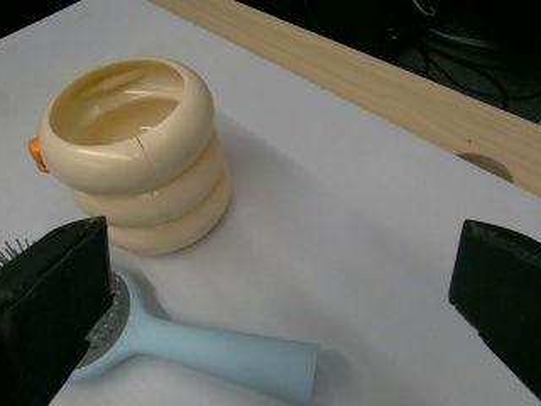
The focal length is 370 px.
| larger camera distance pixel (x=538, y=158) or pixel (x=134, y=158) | pixel (x=538, y=158) |
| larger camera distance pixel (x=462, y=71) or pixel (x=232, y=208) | pixel (x=462, y=71) |
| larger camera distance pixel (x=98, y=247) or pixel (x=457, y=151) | pixel (x=457, y=151) |
